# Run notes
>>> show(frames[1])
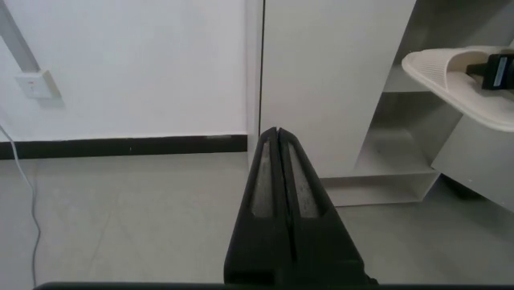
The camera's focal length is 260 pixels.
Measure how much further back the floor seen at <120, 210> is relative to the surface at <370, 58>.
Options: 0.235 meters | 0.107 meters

0.235 meters

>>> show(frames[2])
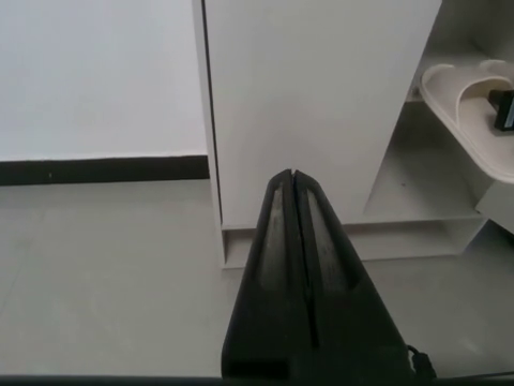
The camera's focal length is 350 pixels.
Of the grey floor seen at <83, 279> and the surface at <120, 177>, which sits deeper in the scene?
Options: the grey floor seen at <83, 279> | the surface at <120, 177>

the surface at <120, 177>

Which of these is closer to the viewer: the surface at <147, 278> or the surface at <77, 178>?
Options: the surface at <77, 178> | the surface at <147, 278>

the surface at <147, 278>

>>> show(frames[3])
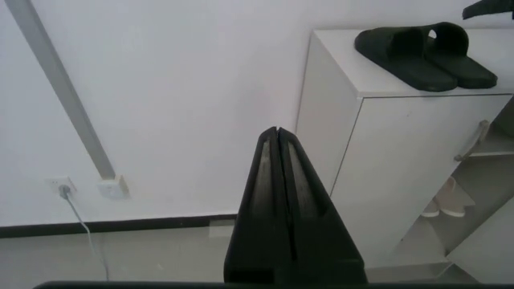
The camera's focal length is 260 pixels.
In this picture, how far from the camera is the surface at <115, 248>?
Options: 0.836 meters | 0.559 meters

0.836 meters

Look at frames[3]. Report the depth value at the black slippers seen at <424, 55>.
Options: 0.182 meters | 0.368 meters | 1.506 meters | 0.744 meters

0.368 meters

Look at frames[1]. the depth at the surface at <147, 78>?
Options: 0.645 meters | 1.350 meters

0.645 meters

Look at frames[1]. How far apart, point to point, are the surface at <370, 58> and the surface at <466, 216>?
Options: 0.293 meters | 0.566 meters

0.566 meters

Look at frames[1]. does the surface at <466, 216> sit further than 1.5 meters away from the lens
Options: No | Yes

No

